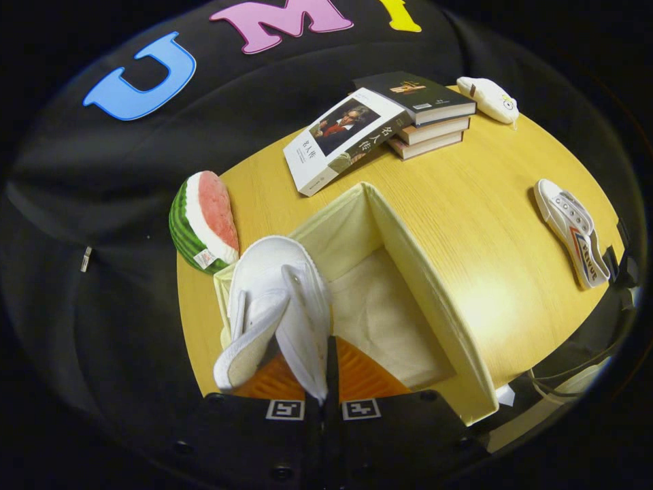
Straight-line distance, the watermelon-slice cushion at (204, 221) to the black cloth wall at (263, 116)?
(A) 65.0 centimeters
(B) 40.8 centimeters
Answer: (B) 40.8 centimeters
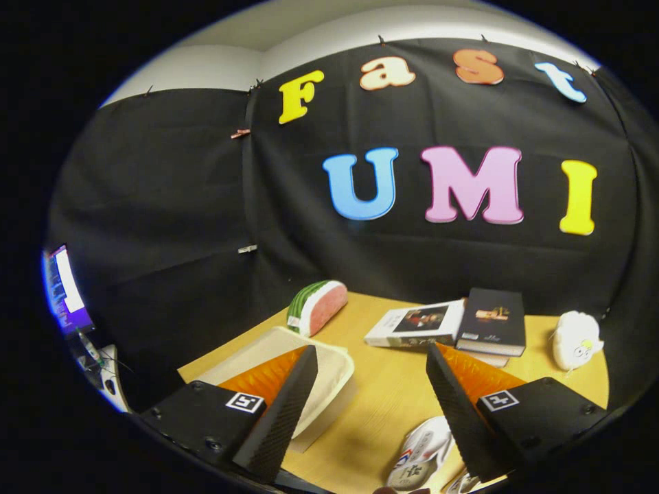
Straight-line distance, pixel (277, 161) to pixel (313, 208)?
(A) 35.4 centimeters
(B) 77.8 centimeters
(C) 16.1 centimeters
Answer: (A) 35.4 centimeters
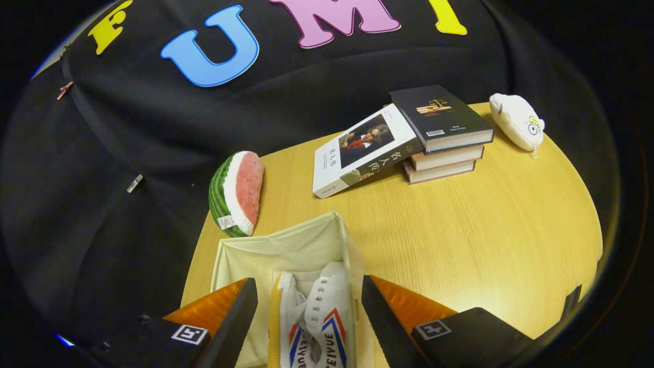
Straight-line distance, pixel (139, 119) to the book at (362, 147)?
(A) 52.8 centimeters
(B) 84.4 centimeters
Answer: (B) 84.4 centimeters
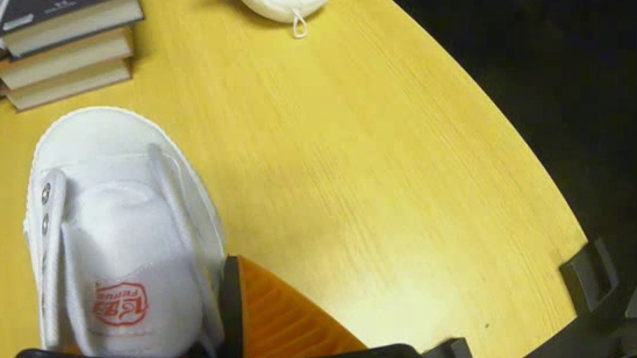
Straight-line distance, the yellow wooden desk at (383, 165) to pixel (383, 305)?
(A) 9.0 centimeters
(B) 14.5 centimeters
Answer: (B) 14.5 centimeters
